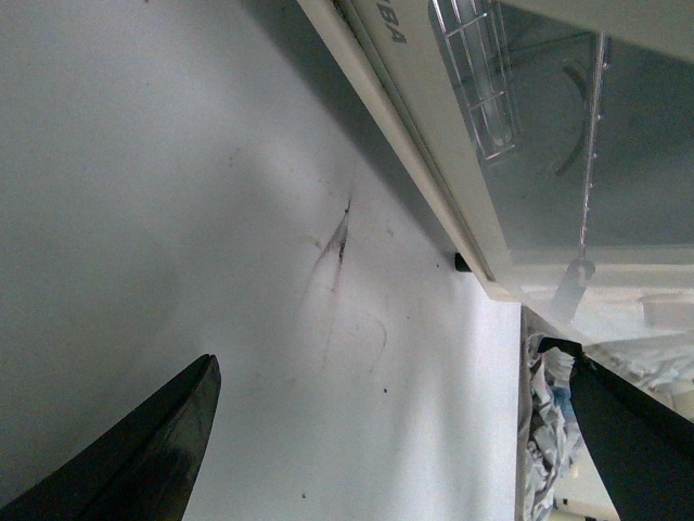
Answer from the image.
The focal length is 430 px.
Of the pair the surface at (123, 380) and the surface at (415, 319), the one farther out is the surface at (415, 319).
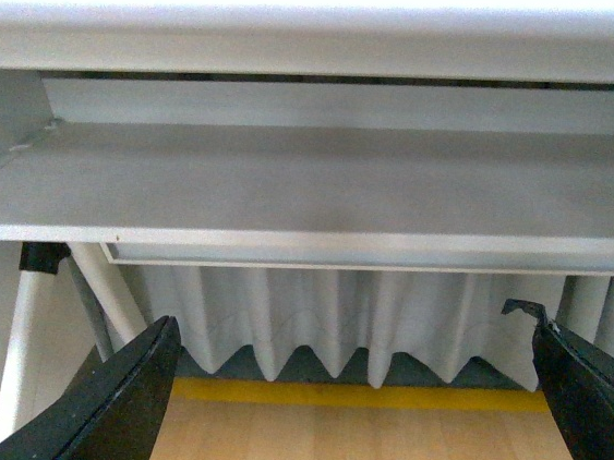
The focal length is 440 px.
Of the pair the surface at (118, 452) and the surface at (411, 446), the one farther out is the surface at (411, 446).
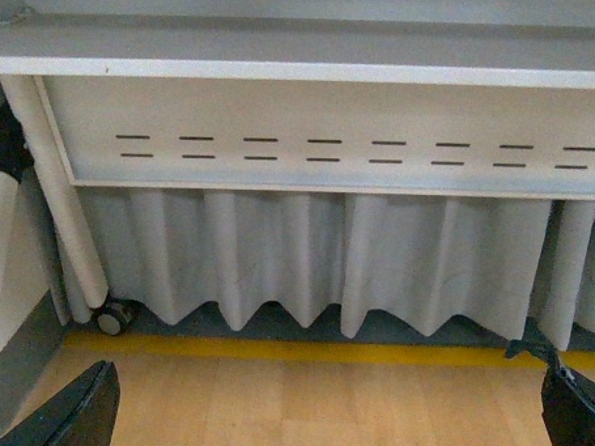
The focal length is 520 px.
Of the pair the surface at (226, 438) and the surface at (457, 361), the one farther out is the surface at (457, 361).
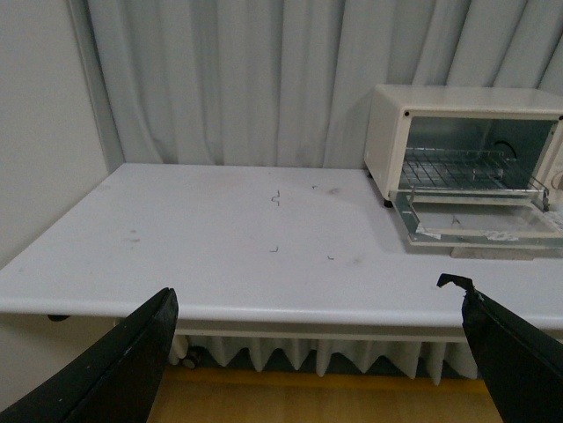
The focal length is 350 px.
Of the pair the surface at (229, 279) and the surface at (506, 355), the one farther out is the surface at (229, 279).
